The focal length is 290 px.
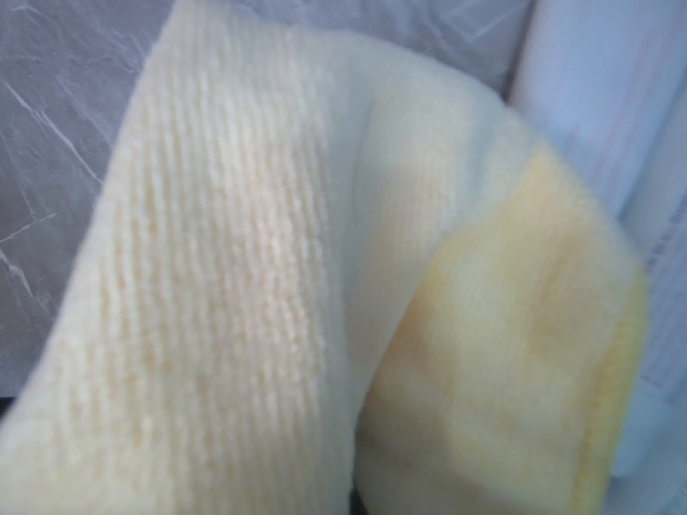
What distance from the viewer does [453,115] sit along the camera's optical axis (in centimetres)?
7.9

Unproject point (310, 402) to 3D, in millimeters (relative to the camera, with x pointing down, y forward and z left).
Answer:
(24, 51, 6)

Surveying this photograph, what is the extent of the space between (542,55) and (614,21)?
21mm

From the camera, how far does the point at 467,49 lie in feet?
0.38

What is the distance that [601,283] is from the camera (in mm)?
82

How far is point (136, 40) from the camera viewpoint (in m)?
0.14

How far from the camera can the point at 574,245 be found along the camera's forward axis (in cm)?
8.3

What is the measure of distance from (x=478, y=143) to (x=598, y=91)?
3.7 cm

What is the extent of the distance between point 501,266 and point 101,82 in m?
0.22

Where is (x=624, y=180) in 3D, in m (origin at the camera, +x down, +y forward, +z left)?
(-0.019, 0.085, -0.073)

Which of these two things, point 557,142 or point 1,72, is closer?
point 557,142

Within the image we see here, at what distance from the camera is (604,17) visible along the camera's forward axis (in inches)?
3.53

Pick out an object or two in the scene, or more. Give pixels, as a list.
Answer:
- cloth (262, 267)

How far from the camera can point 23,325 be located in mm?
185

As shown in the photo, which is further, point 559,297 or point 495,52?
point 495,52

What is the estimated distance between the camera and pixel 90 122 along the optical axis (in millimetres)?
154

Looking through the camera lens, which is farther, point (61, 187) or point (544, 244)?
point (61, 187)
